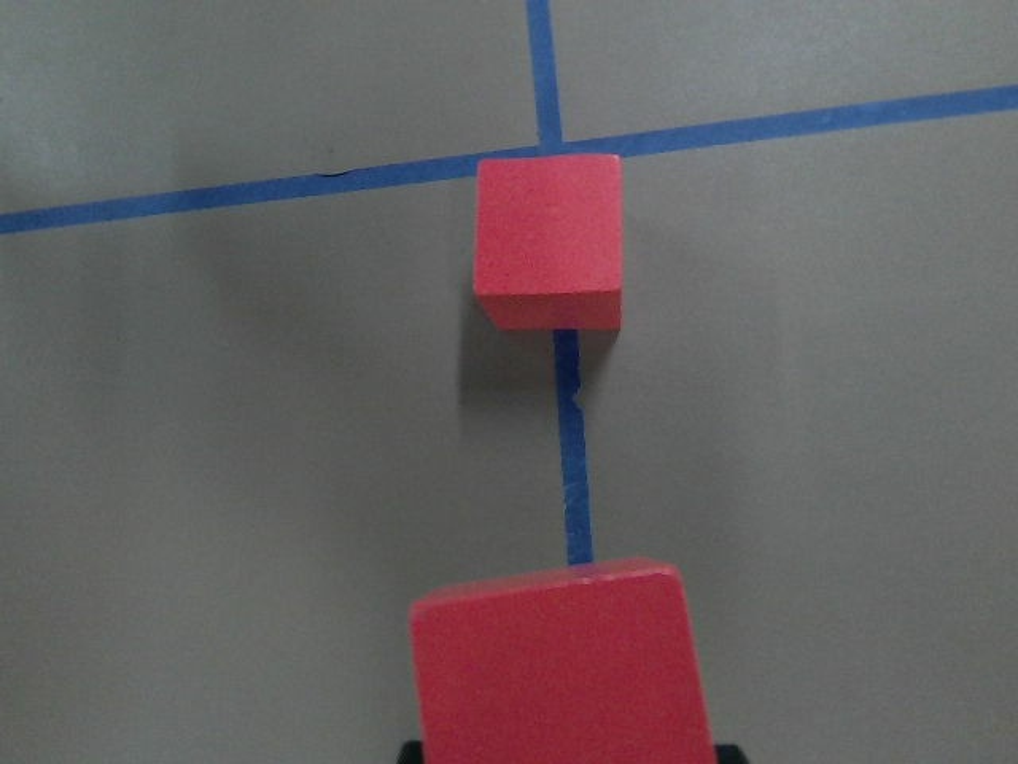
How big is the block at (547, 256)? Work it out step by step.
Physical size ≈ 6.3 cm
Edge pixels: (547, 158), (547, 328)
Size in the image = 328 − 158 = 170 px
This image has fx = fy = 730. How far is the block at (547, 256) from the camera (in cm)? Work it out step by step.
Depth = focal length × physical size / size in the image = 730 × 6.3 / 170 = 27.1 cm
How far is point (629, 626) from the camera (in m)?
0.137
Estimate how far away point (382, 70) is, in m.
0.327
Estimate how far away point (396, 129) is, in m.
0.321
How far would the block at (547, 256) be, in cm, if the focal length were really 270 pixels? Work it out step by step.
Depth = focal length × physical size / size in the image = 270 × 6.3 / 170 = 10.0 cm
